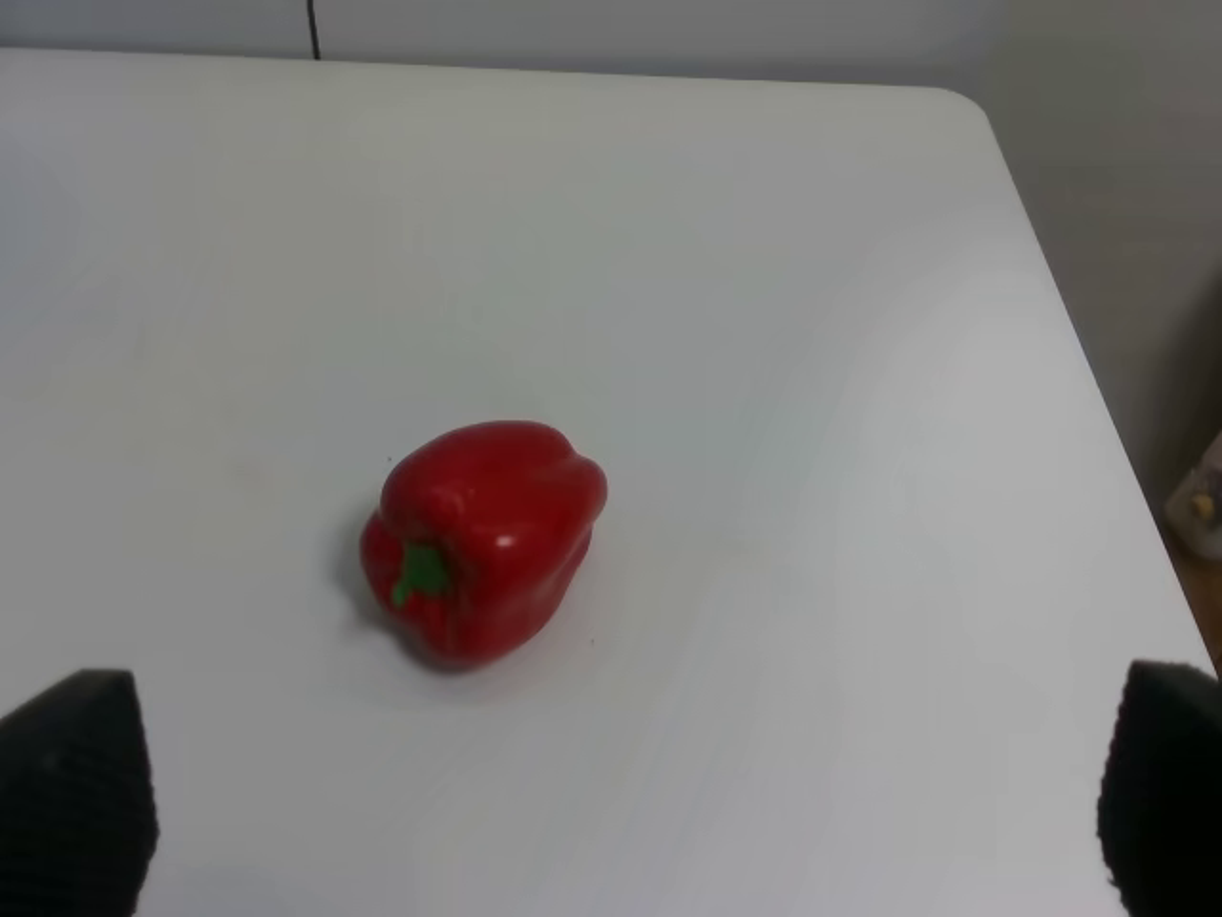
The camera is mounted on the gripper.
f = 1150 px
Input: What would you say the width of the red bell pepper is? (Unit: cm) Digits only.
Output: 7.2
